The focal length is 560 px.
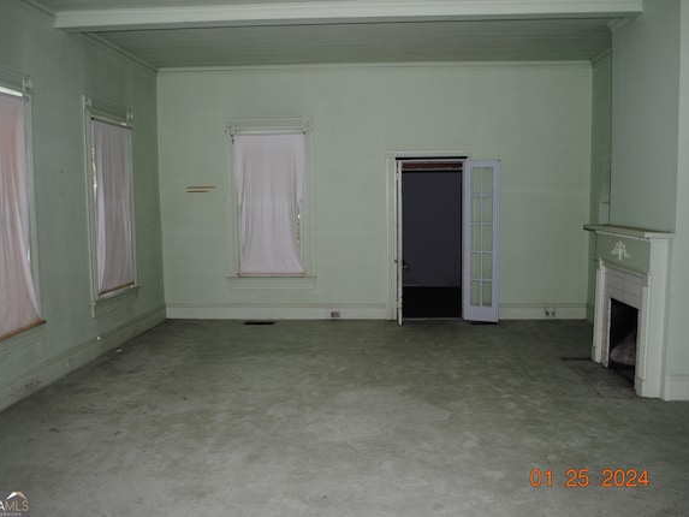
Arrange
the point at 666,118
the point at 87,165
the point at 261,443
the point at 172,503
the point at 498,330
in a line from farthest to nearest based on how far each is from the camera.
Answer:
the point at 498,330 > the point at 87,165 > the point at 666,118 > the point at 261,443 > the point at 172,503

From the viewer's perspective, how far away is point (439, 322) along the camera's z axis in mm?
7324

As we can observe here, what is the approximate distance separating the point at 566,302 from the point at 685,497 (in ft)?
15.3

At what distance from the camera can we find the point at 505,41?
20.7 ft

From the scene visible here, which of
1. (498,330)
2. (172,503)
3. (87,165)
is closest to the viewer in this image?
(172,503)

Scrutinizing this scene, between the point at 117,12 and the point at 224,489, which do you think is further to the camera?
the point at 117,12

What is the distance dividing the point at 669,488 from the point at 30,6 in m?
5.80

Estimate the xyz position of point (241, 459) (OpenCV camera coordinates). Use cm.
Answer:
(-64, 125, 348)

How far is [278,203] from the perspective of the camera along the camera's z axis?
7459mm

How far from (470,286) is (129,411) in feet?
15.0

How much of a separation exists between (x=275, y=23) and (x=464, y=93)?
10.1 ft

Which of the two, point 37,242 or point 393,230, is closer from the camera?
point 37,242

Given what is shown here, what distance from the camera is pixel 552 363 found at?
18.0 feet

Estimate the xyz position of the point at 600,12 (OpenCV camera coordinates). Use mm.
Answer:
(2194, -2107, 4862)

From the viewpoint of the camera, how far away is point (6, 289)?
4.34m

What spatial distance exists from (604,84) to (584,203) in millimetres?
1486

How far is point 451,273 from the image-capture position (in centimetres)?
1066

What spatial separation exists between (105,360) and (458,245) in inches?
270

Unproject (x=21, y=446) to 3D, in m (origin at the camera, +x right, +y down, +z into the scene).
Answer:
(-2.12, 1.23, 3.66)

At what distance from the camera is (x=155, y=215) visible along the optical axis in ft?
24.3

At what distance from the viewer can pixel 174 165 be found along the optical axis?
7.54 meters

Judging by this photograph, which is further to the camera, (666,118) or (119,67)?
(119,67)

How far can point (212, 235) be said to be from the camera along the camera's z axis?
7589mm
